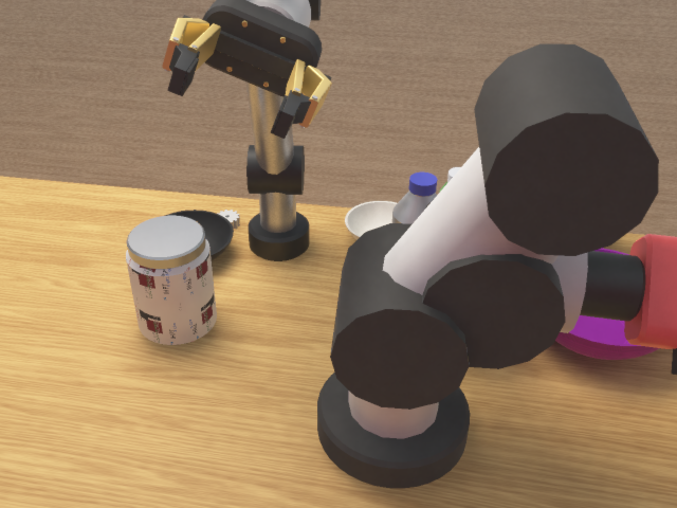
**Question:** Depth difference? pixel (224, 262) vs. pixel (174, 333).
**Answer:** roughly 14.2 cm

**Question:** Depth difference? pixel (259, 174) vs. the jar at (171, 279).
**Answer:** roughly 12.3 cm

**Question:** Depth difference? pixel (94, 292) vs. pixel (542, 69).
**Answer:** roughly 36.7 cm

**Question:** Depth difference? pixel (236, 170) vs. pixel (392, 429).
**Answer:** roughly 211.4 cm

